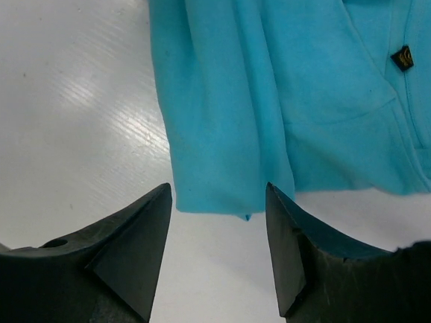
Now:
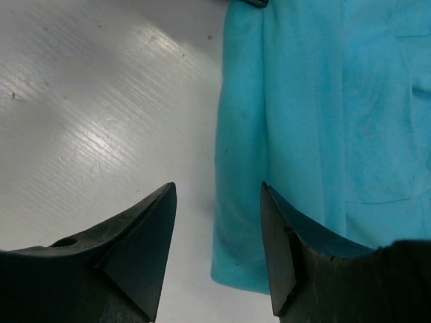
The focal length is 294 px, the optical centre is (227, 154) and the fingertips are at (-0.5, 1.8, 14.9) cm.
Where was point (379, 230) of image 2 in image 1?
[340, 151]
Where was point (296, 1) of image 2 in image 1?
out of view
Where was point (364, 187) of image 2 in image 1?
[314, 107]
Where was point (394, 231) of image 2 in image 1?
[357, 151]
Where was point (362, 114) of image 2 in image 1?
[295, 34]
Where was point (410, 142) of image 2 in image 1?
[358, 54]
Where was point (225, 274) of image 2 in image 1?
[185, 202]
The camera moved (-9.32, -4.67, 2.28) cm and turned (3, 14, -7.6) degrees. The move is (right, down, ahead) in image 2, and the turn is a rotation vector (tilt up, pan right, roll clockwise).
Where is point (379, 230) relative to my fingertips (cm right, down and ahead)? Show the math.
Same point in image 1: (340, 151)
Lens distortion: small
With the camera's turn undone = (340, 151) rotated by (-3, -14, 7.6) degrees = (262, 176)
Disparity in x = 262 - 379 = -117 px
Pixels from centre = 262 - 227 = 35 px
Depth = (focal length * move right - pixels from centre * move ahead) / disparity = (294 * (-9.32) - 35 * 2.28) / (-117) = (-2740.08 - 79.8) / (-117) = -2819.88 / (-117) = 24.1 cm
Right of the camera: about 12.6 cm
Down from the camera: about 6.3 cm
From the fingertips = (right, down, depth) - fingertips = (12.6, 6.3, 24.1) - (-0.5, 1.8, 14.9) = (13.1, 4.5, 9.2) cm
Would closing now pinch that exact spot? no
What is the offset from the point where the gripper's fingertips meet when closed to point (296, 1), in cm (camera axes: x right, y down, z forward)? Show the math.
Same point in image 1: out of view, so can't triangulate
Depth by eye: about 18.5 cm
Right of the camera: about 4.4 cm
Down from the camera: about -9.8 cm
From the fingertips = (right, down, depth) - fingertips = (4.4, -9.8, 18.5) - (-0.5, 1.8, 14.9) = (4.9, -11.6, 3.6) cm
Would closing now pinch that exact spot? no
